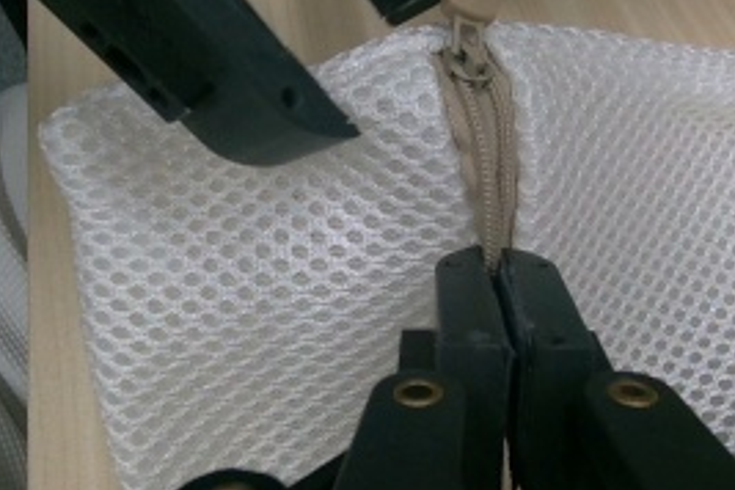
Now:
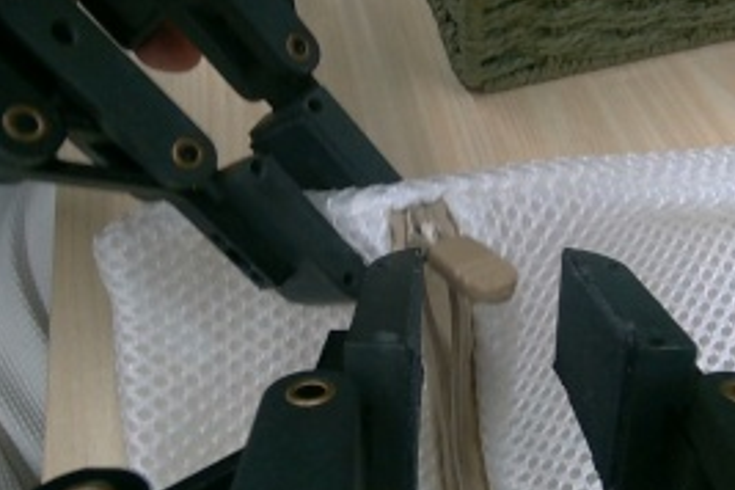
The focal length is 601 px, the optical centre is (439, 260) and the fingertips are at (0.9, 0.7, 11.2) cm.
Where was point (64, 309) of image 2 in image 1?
[43, 227]
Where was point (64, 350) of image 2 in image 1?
[44, 270]
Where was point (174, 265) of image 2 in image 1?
[144, 161]
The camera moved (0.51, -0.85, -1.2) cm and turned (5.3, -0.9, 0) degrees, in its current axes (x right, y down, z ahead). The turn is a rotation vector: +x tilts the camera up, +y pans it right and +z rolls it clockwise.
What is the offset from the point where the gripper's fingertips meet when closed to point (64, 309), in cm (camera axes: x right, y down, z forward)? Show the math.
Same point in image 1: (43, 227)
Lens distortion: small
Corrected for the turn = (43, 227) rotated by (-5.3, 0.9, 0) degrees = (57, 283)
Disparity in y = 283 − 309 = -26 px
Pixels from centre = 283 − 260 = 23 px
Depth = (focal length × move down − pixels from centre × move ahead) / disparity = (601 × (-0.85) − 23 × (-1.2)) / (-26) = (-510.85 − (-27.6)) / (-26) = -483.25 / (-26) = 18.6 cm
Right of the camera = (x − centre x) × depth / focal length = (64 − 439) × 18.6 / 601 = -11.6 cm
Down from the camera = (y − centre y) × depth / focal length = (309 − 260) × 18.6 / 601 = 1.5 cm
Offset = (right, down, depth) − fingertips = (-11.6, 1.5, 18.6) − (0.9, 0.7, 11.2) = (-12.5, 0.8, 7.4) cm
Between the fingers? no
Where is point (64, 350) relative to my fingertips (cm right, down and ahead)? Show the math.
Same point in image 1: (44, 270)
Lens distortion: small
Corrected for the turn = (44, 270) rotated by (-5.3, 0.9, 0) degrees = (55, 325)
Disparity in y = 325 − 350 = -25 px
Pixels from centre = 325 − 260 = 65 px
Depth = (focal length × move down − pixels from centre × move ahead) / disparity = (601 × (-0.85) − 65 × (-1.2)) / (-25) = (-510.85 − (-78)) / (-25) = -432.85 / (-25) = 17.3 cm
Right of the camera = (x − centre x) × depth / focal length = (64 − 439) × 17.3 / 601 = -10.8 cm
Down from the camera = (y − centre y) × depth / focal length = (350 − 260) × 17.3 / 601 = 2.6 cm
Offset = (right, down, depth) − fingertips = (-10.8, 2.6, 17.3) − (0.9, 0.7, 11.2) = (-11.7, 1.9, 6.1) cm
Between the fingers? no
